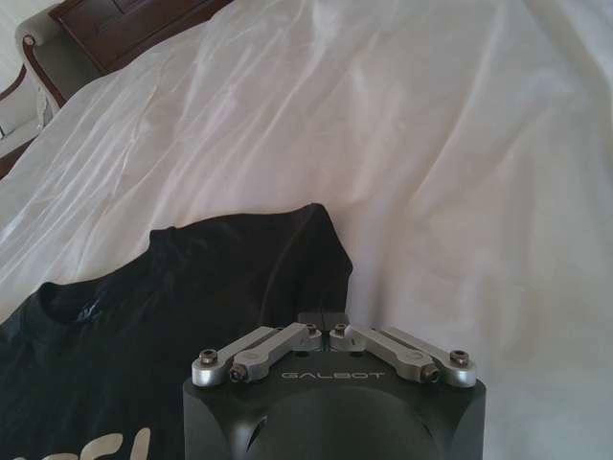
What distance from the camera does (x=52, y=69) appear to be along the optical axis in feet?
7.86

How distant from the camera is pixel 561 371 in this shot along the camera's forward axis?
6.87 inches

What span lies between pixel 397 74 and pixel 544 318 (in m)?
0.31

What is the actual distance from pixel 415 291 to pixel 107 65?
2999 millimetres

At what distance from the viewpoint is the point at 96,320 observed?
1.242ft

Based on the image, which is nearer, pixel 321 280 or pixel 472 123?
pixel 321 280

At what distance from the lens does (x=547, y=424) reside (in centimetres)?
16.6

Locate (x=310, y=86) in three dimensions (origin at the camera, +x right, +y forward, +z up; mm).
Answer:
(11, 484, 189)

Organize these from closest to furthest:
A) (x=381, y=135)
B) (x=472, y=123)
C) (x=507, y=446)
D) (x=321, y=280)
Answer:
(x=507, y=446)
(x=321, y=280)
(x=472, y=123)
(x=381, y=135)

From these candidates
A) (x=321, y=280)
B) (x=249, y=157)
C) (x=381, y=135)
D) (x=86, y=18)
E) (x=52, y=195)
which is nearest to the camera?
(x=321, y=280)

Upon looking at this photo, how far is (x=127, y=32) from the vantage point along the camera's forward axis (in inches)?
97.24

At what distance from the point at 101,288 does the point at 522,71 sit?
1.517 ft

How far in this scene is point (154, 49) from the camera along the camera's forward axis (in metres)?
1.17

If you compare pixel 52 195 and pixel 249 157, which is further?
pixel 52 195

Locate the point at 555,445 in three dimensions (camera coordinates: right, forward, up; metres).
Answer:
(0.109, 0.161, -0.092)

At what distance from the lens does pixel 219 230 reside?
0.37 metres

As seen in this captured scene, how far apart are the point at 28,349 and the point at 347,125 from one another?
411 mm

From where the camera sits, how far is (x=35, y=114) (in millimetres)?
3058

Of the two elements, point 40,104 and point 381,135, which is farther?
point 40,104

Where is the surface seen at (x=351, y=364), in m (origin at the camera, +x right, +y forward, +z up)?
(0.018, 0.133, -0.047)

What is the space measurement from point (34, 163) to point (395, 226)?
3.239 ft

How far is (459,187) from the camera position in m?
0.28

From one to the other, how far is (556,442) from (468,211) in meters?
0.14
